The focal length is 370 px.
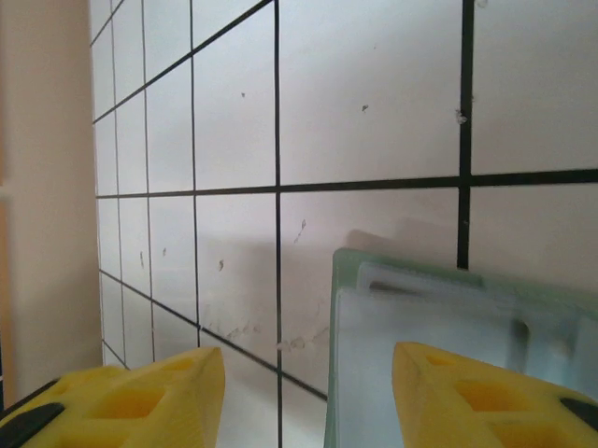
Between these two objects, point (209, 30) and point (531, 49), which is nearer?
point (531, 49)

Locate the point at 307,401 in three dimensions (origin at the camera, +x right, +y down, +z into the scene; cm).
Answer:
(0.5, 8.8, 18.6)

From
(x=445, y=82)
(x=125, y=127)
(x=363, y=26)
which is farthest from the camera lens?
(x=125, y=127)

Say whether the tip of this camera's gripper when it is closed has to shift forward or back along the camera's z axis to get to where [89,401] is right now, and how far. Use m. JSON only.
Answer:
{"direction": "back", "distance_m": 0.028}

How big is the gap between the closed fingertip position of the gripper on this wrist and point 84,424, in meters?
0.050

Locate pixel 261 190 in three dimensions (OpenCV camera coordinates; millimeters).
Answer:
(-21, -21, 207)

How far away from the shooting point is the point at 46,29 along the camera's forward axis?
51.1 cm

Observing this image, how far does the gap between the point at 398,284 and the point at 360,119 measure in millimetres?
68

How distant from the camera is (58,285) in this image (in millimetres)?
536

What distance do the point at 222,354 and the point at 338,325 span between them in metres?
0.124

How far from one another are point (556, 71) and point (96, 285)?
614mm

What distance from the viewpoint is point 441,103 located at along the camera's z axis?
12.4 cm

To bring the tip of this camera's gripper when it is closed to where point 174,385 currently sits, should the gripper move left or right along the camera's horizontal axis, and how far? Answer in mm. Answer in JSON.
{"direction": "left", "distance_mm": 26}

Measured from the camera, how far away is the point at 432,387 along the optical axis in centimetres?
6.7

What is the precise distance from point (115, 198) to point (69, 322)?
247mm

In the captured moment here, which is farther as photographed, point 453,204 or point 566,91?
point 453,204

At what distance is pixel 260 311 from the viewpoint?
214 mm

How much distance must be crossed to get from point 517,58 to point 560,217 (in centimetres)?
4.7

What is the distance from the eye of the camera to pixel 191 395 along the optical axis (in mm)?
70

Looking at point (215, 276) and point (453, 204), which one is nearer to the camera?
point (453, 204)

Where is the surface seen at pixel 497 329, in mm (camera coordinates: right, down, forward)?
(60, 31, 110)

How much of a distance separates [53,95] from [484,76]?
1.935 ft

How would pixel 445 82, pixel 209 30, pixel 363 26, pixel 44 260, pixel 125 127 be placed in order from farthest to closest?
pixel 44 260
pixel 125 127
pixel 209 30
pixel 363 26
pixel 445 82

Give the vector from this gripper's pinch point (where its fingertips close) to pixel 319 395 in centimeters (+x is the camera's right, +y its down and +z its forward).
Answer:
(0.8, 4.7, 8.6)

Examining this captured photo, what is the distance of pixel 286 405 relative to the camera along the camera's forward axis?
200mm

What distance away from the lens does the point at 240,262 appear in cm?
22.7

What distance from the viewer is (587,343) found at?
9.6cm
